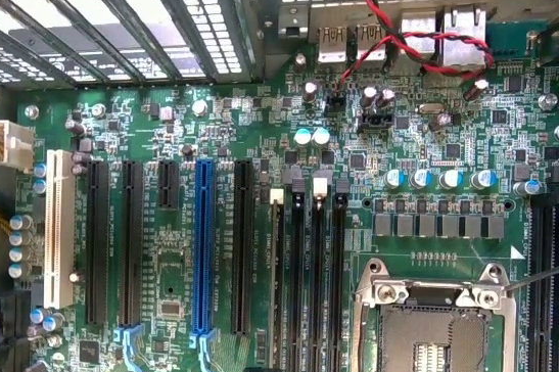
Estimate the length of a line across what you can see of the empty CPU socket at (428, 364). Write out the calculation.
Actual size ≈ 4.9 cm
Edges: (379, 362), (483, 367)
Size in pixels = √((483 - 379)² + (367 - 362)²) = 104 px
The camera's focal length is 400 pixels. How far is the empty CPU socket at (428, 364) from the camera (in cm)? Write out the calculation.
Distance from the camera = focal length · actual size / size in pixels = 400 · 4.9 / 104 = 18.8 cm
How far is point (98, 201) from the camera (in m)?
0.217
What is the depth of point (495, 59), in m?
0.194
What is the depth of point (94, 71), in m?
0.206
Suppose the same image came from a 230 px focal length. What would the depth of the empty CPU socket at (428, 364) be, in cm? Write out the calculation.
Distance from the camera = focal length · actual size / size in pixels = 230 · 4.9 / 104 = 10.8 cm
